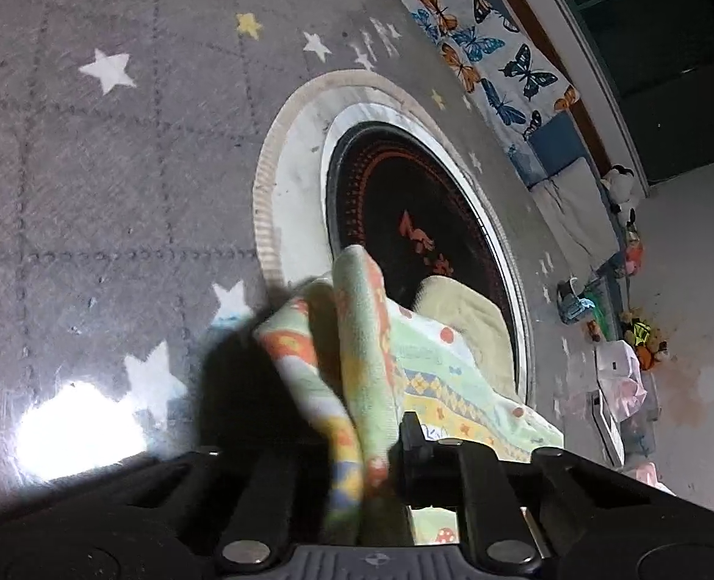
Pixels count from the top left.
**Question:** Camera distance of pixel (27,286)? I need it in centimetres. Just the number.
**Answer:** 10.2

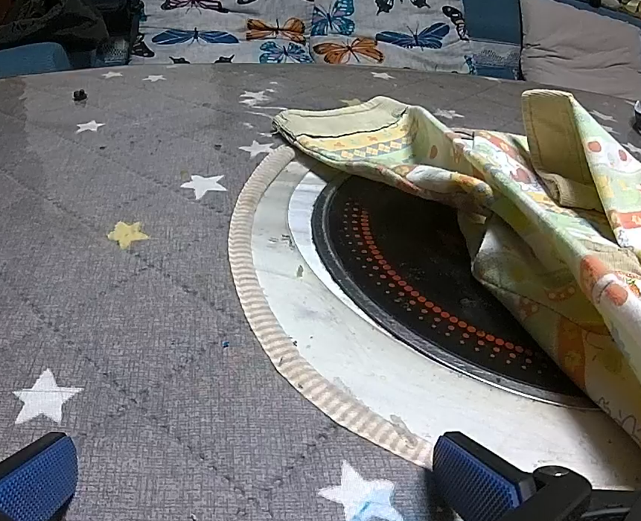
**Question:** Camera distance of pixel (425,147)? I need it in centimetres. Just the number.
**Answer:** 32.6

